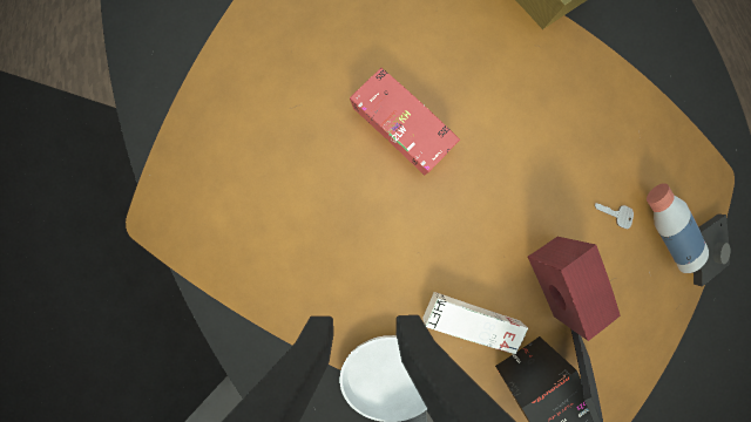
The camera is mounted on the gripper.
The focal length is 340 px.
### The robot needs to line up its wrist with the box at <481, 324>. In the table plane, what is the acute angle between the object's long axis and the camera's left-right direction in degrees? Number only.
21

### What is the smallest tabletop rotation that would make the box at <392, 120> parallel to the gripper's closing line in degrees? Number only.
44

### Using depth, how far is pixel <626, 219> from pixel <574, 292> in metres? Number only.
0.133

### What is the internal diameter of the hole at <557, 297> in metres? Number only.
0.027

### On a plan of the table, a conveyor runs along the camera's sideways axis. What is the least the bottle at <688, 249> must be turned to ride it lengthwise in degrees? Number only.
45

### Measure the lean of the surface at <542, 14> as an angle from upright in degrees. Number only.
0

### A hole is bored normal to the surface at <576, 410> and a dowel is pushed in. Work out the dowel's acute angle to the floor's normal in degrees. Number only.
0

